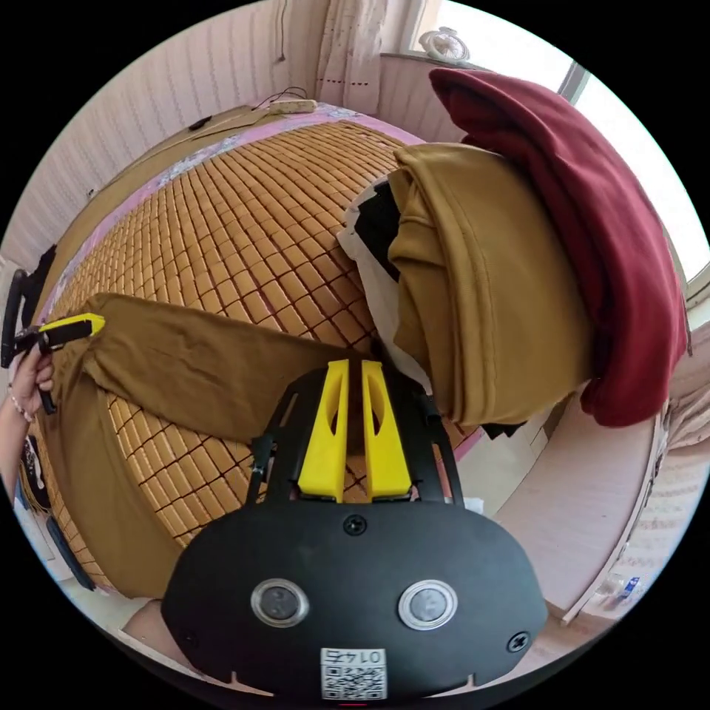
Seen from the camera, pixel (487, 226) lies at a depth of 8.7 cm.
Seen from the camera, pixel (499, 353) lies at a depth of 9.5 cm.
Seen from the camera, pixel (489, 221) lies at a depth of 8.7 cm.
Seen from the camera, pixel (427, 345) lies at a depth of 11.4 cm.
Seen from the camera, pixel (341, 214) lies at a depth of 24.7 cm.
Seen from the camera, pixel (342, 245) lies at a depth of 21.6 cm.
